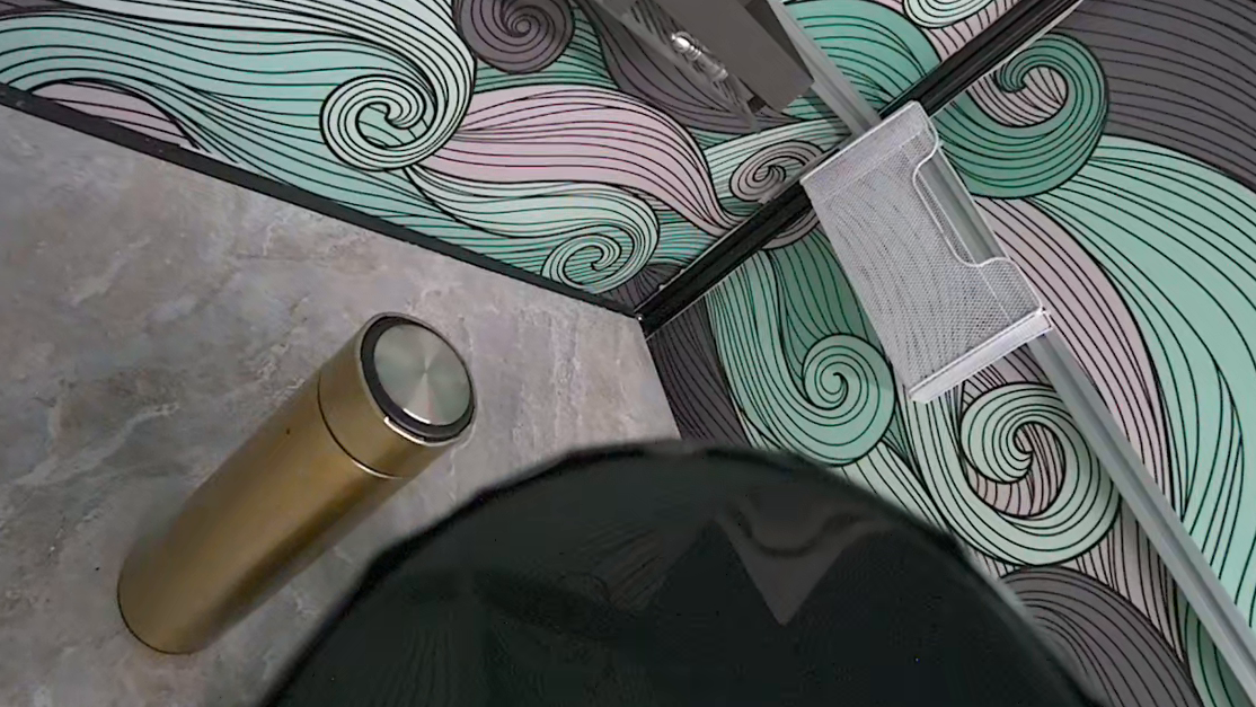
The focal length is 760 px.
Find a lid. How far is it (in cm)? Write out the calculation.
Location: (408, 360)
Edges: (367, 329), (465, 427)
Apparent span = sqrt((465 - 367)**2 + (427 - 329)**2) = 139 px
True span ~ 5.8 cm
Distance = focal length * true span / apparent span = 760 * 5.8 / 139 = 31.7 cm
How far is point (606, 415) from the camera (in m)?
0.843
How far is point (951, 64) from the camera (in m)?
0.874
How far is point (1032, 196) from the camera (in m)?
0.816
